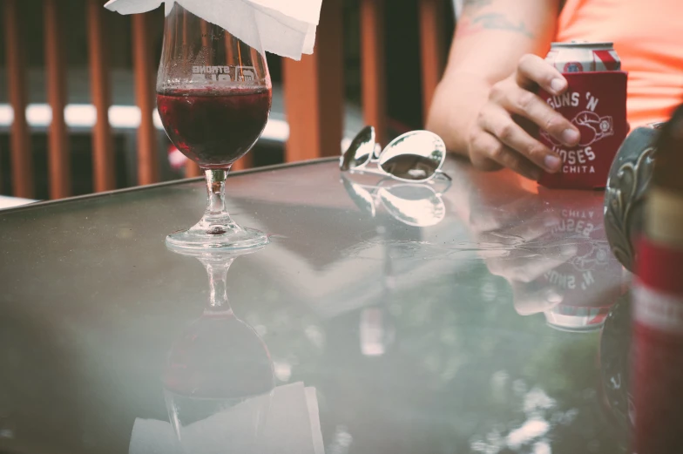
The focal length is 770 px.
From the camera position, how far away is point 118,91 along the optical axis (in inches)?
134

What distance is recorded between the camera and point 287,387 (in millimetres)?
442

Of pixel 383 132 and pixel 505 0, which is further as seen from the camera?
pixel 383 132

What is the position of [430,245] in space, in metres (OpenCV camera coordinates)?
(0.09, 0.02, 0.81)

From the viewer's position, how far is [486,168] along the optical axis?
1349 millimetres

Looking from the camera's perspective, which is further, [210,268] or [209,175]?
[209,175]

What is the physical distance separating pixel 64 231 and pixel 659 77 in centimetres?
124

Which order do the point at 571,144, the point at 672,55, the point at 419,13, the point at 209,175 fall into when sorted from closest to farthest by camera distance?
the point at 209,175 < the point at 571,144 < the point at 672,55 < the point at 419,13

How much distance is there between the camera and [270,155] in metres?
3.27

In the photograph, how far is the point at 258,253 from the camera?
789 mm

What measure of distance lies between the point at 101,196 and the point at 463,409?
84cm

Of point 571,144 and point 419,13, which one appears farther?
point 419,13

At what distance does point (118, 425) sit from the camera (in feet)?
1.30

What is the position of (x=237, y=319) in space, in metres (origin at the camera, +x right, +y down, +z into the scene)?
(-0.08, 0.07, 0.57)

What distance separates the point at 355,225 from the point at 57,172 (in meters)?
2.44

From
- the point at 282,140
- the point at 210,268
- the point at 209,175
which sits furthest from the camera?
the point at 282,140

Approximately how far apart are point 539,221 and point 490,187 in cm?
27

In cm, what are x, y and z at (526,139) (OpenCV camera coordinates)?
(27, -13, 114)

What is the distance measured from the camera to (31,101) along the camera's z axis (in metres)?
3.54

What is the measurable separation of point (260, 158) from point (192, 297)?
2.69 meters

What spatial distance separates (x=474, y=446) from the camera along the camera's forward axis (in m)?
0.36

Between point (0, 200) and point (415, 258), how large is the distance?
122 cm

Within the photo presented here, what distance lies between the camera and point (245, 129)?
0.85m
